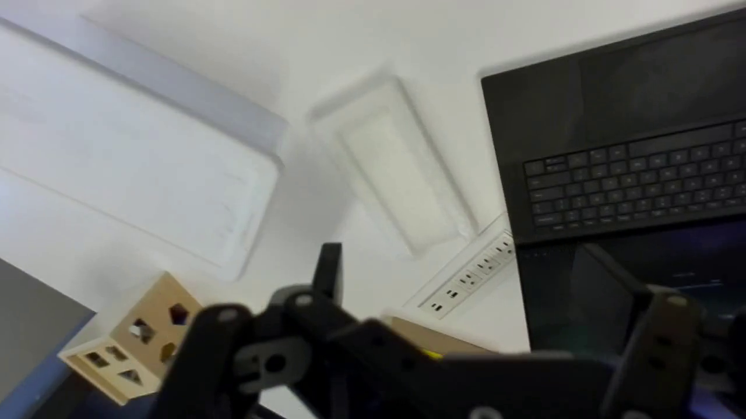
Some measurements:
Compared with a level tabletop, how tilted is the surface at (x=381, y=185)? about 1°
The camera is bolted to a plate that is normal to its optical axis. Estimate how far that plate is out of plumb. about 54°
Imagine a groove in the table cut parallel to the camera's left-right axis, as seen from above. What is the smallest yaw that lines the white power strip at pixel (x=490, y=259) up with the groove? about 58°
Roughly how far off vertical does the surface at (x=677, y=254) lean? about 21°
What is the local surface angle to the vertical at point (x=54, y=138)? about 88°
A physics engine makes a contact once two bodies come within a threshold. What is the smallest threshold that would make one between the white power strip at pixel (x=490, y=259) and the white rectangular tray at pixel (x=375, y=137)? about 3.4 cm
